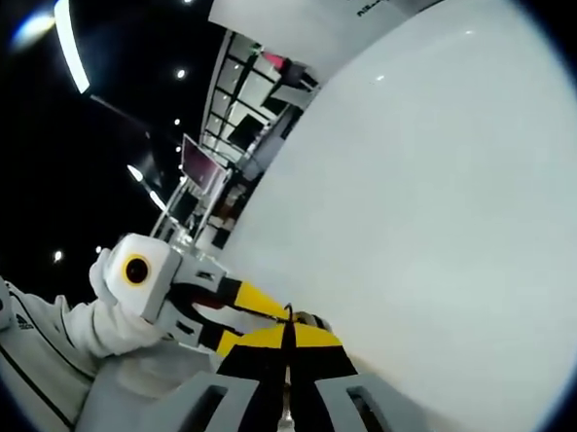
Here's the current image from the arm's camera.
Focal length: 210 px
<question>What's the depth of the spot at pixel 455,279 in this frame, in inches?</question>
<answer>The depth is 3.0 inches.</answer>
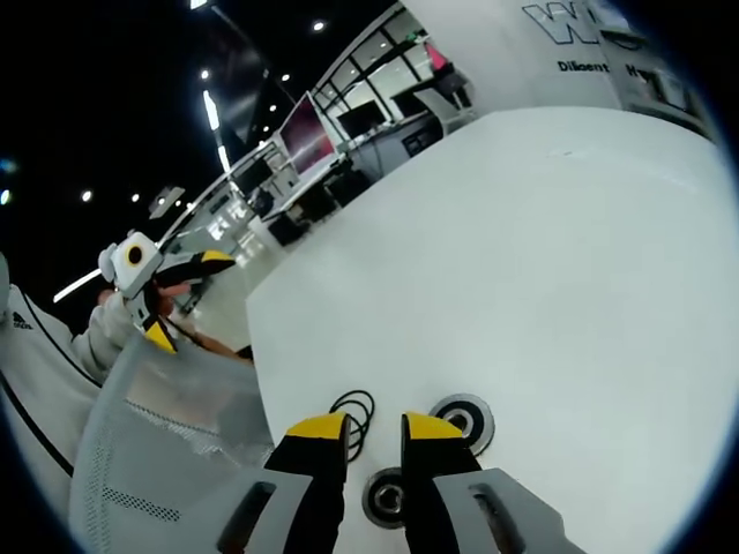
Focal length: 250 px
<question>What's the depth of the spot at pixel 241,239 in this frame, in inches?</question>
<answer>The depth is 179.1 inches.</answer>
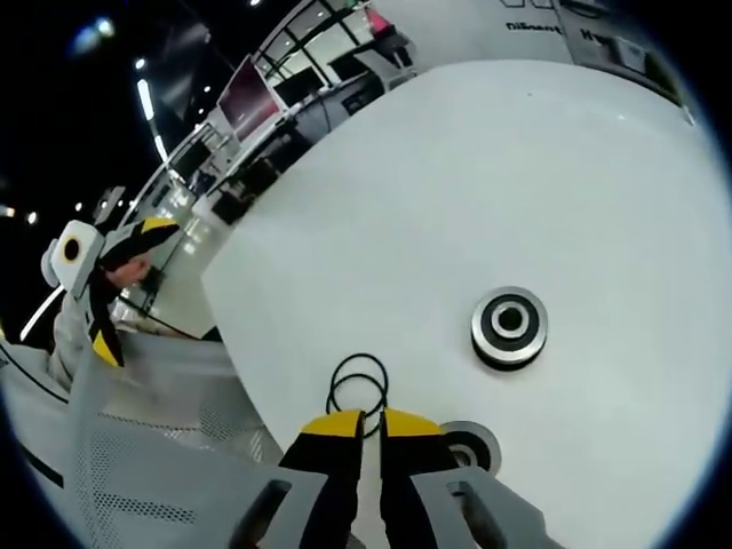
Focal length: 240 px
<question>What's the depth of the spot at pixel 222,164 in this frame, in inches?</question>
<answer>The depth is 129.7 inches.</answer>
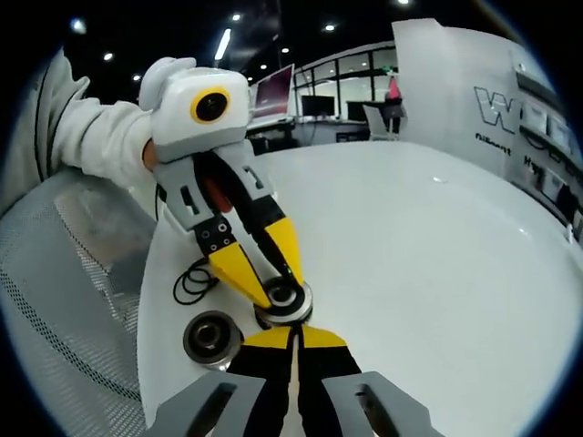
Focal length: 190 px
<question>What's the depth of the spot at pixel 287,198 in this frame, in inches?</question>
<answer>The depth is 12.0 inches.</answer>
